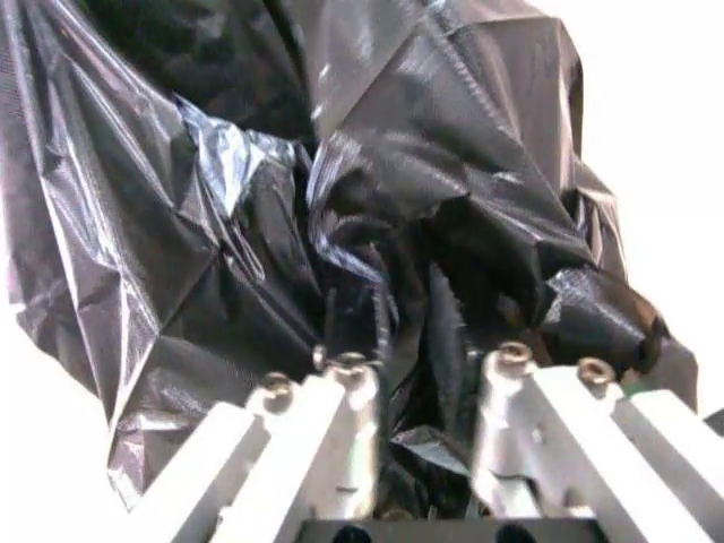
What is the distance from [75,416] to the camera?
0.927 ft

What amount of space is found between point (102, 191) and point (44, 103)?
0.03 meters

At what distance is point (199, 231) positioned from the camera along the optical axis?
152 mm

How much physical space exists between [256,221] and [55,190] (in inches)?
3.11

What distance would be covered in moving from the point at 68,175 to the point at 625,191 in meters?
0.34

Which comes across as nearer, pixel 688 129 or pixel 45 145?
pixel 45 145

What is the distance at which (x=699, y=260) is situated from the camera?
0.32m

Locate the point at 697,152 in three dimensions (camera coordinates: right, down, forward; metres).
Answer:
(0.249, -0.065, 0.268)

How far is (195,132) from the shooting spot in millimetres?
152

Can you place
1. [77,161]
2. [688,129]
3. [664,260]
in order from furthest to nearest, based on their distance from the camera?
[664,260]
[688,129]
[77,161]

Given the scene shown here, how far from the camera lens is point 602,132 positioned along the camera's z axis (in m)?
0.24

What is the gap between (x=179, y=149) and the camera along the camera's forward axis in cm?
15.0

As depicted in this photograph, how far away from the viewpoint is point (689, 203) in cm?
29.0

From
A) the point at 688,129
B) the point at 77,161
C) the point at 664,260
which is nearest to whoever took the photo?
the point at 77,161

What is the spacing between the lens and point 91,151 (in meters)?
0.14

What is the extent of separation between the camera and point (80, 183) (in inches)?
5.64

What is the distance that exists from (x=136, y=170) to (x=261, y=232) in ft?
0.17

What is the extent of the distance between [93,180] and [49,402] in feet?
0.68

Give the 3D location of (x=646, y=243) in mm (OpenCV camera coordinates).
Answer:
(237, -17, 299)

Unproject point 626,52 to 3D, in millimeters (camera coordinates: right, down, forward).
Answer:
(163, -99, 222)

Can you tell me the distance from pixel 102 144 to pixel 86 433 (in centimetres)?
23.3

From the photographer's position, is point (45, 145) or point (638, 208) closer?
point (45, 145)
